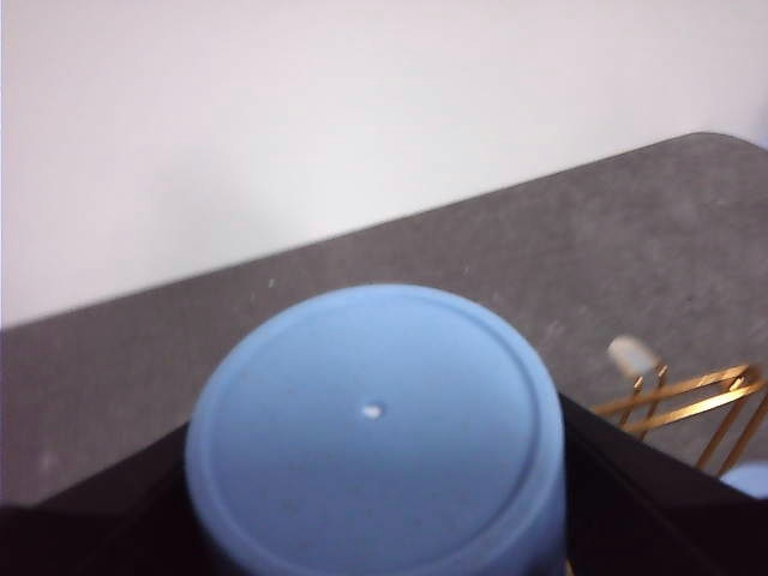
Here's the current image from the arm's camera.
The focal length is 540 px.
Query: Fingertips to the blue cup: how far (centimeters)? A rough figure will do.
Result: 5
